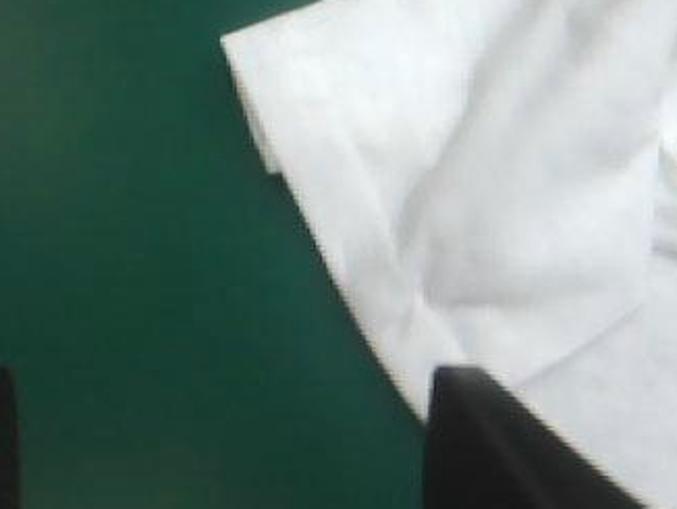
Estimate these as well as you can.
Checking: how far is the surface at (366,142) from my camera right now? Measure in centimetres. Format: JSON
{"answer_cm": 30.3}
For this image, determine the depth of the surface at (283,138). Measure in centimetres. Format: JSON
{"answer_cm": 30.4}
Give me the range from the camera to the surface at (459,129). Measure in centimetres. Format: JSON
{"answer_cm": 30.0}
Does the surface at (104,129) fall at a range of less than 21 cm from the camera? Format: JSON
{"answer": false}
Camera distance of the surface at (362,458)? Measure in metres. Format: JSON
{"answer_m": 0.295}
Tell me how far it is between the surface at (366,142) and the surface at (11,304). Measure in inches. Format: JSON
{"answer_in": 4.8}
